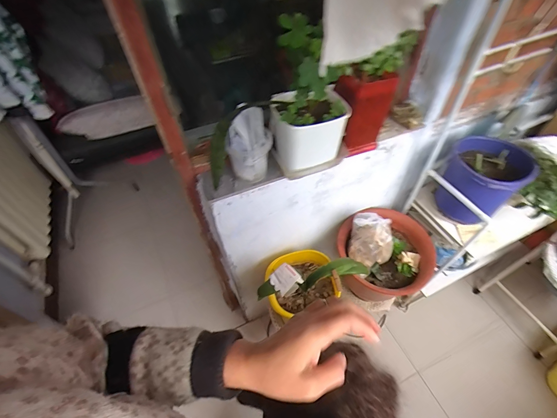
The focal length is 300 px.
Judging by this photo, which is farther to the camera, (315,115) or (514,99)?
(514,99)

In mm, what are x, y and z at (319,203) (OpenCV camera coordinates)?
(131, -19, 952)

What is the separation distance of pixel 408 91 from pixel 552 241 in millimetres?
918

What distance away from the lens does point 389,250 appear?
94.2 centimetres

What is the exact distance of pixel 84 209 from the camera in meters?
1.646

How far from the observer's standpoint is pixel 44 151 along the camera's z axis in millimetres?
1362

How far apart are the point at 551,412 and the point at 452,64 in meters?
1.408

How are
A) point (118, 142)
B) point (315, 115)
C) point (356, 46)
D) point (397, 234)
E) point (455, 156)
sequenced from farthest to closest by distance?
point (118, 142)
point (397, 234)
point (455, 156)
point (315, 115)
point (356, 46)

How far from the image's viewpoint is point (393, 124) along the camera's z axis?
2.881ft

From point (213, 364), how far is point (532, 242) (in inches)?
68.67

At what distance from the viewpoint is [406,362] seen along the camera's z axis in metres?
1.280

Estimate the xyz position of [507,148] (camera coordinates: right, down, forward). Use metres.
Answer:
(0.702, -0.186, 0.898)

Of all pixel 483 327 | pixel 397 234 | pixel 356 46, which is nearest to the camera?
pixel 356 46

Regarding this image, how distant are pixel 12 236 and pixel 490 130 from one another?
1.922 metres

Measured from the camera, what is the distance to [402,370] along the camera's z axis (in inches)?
50.32

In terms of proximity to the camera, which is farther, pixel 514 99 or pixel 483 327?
pixel 483 327

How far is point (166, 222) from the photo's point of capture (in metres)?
1.771

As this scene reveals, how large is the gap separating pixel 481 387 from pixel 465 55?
1.309 meters

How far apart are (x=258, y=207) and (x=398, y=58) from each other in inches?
19.27

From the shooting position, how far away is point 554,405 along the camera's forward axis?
3.873ft

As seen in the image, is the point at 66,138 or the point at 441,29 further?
the point at 66,138

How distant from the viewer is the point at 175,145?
2.379ft

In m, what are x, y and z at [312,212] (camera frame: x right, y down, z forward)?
(0.111, 0.013, 0.975)
